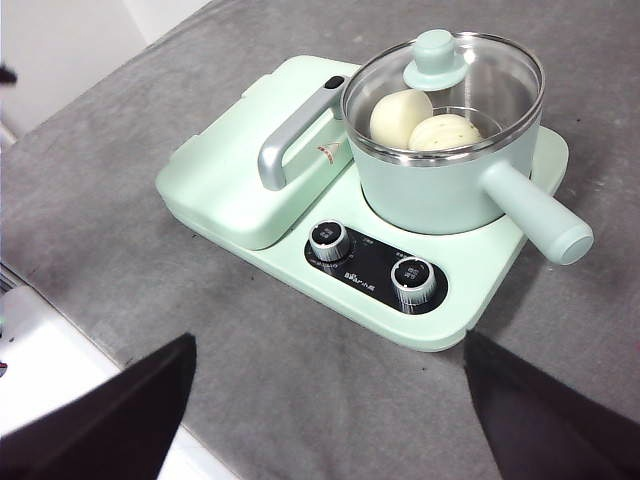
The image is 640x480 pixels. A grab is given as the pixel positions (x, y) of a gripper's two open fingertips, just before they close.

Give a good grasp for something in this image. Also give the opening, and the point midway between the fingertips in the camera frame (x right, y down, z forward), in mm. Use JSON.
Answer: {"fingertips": [[379, 287], [448, 279]], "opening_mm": 53, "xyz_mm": [67, 35, 355]}

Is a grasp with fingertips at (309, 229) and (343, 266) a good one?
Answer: Yes

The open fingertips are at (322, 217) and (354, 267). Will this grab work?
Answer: Yes

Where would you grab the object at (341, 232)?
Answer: [[324, 214], [352, 272]]

